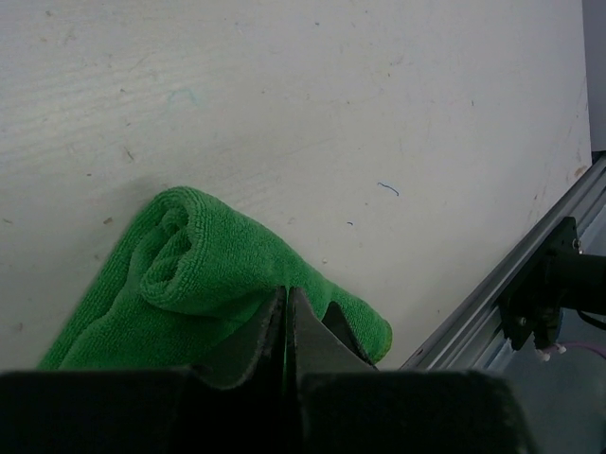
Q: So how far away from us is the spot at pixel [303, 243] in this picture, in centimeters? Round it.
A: about 22 centimeters
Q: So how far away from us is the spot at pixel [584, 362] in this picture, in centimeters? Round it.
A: about 56 centimeters
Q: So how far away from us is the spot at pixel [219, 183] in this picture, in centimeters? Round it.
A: about 18 centimeters
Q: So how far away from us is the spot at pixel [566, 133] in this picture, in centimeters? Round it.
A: about 47 centimeters
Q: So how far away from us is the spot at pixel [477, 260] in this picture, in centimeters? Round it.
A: about 35 centimeters
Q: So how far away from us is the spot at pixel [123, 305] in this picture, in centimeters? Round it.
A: about 14 centimeters
